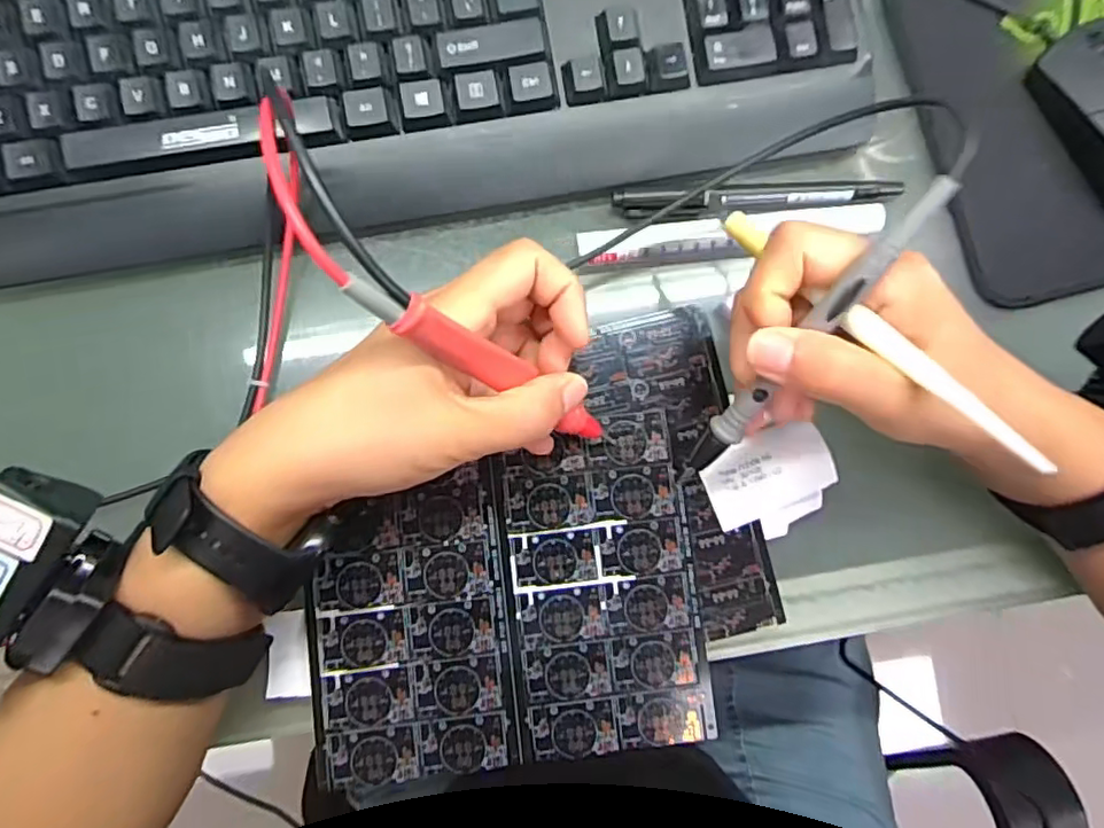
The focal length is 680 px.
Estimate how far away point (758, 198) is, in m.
0.318
